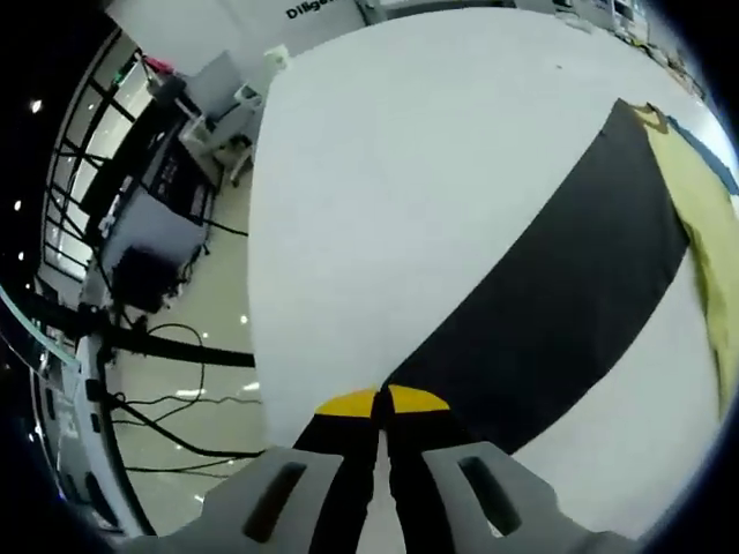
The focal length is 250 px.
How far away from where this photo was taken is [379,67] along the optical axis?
0.293 metres

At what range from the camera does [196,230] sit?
1.498 meters

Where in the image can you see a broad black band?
(566,300)

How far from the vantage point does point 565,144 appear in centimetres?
15.4

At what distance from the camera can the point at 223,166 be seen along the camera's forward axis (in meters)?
1.816

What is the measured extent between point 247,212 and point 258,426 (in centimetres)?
135.7

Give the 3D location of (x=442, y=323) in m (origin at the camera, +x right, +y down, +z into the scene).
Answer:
(0.039, 0.027, 0.136)

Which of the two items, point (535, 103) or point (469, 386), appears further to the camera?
point (535, 103)

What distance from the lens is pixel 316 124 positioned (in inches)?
10.70

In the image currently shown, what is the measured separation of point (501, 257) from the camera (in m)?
0.147

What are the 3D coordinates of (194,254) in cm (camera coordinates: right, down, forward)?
(-150.5, -19.0, 164.7)

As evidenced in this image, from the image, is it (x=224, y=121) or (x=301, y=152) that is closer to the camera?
(x=301, y=152)

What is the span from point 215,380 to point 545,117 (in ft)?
5.843

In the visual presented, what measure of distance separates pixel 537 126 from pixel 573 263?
15.5 cm

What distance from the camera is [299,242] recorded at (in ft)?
0.680

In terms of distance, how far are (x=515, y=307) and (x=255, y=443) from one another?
4.658 ft

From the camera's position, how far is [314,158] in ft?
0.797

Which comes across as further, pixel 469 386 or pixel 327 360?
pixel 327 360
